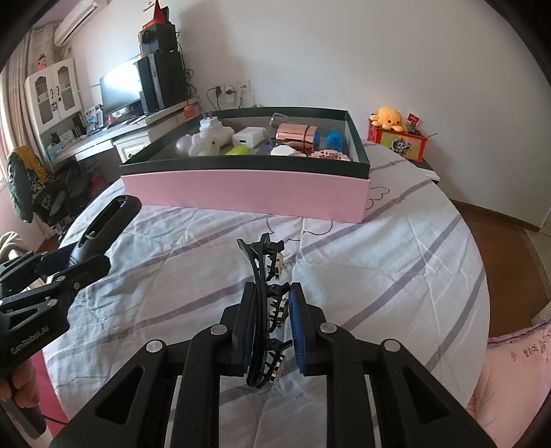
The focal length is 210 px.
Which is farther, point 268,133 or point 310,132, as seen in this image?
point 268,133

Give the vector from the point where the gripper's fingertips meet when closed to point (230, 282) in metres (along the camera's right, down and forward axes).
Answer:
(-0.030, -0.004, 0.018)

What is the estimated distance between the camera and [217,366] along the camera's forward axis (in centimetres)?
6.2

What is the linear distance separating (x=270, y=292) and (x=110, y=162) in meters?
2.379

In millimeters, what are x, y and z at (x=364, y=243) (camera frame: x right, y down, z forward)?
(75, 5, 161)

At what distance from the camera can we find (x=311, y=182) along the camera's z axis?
0.165m

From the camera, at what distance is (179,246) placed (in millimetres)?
175

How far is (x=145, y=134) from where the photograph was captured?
80.4 cm

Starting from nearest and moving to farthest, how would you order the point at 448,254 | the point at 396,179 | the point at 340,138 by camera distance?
the point at 448,254, the point at 396,179, the point at 340,138

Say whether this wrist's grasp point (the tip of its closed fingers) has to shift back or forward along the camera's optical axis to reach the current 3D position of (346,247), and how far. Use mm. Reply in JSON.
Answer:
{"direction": "forward", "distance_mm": 30}

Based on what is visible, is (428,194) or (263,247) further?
(428,194)

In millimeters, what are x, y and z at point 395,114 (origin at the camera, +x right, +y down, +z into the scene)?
(639, -626, 825)

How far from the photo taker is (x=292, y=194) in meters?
0.177

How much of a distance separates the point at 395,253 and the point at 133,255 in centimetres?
23.1

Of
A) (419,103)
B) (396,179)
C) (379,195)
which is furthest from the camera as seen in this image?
(419,103)

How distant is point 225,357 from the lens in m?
0.065

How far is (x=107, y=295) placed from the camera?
5.41 inches

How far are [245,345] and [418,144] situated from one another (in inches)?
49.63

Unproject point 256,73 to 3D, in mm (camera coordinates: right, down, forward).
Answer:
(-87, -947, 969)

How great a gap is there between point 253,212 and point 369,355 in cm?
16.2

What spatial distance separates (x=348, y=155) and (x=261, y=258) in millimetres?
208

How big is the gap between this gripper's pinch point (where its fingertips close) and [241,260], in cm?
4.3

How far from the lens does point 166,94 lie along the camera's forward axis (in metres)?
0.871

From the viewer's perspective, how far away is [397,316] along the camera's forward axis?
112 mm

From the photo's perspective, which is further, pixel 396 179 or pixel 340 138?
pixel 340 138

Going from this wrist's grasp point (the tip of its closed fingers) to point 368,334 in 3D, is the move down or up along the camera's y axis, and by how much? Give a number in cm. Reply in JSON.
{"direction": "down", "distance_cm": 2.2}

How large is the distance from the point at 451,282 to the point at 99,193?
2583mm
